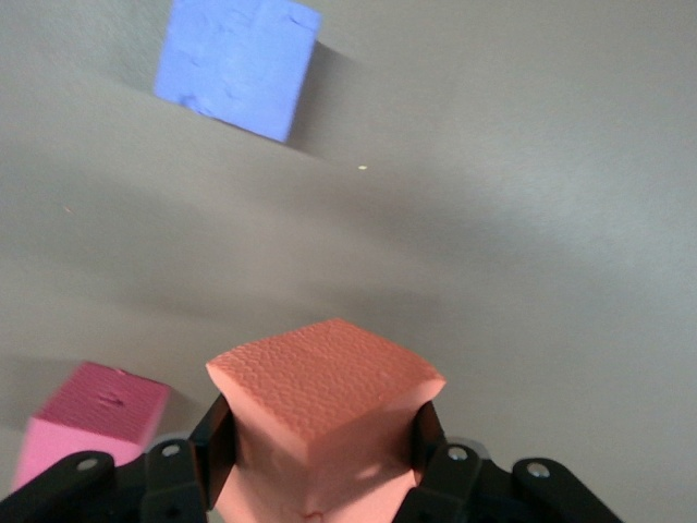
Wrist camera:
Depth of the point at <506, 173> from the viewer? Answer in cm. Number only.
28
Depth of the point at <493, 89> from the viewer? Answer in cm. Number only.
26
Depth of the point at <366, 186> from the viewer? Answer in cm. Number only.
27
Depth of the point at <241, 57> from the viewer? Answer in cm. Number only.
19
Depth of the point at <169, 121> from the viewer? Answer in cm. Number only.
25
